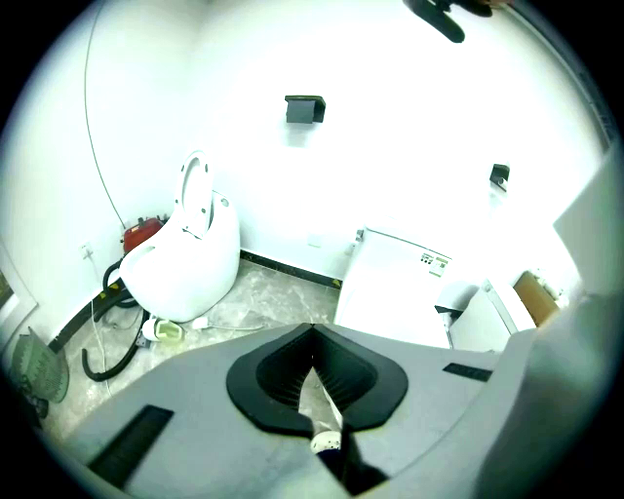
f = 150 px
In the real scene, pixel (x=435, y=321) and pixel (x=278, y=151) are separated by 109 cm, point to point.
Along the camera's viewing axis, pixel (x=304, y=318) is 86 cm out.
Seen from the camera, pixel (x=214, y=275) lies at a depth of 69 cm.
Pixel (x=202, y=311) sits 70 cm from the camera.
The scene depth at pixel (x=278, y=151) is 76 cm.
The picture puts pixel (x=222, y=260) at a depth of 71 cm.
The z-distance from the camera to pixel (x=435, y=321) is 39 cm.
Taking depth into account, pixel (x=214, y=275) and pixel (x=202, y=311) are 25 cm apart.
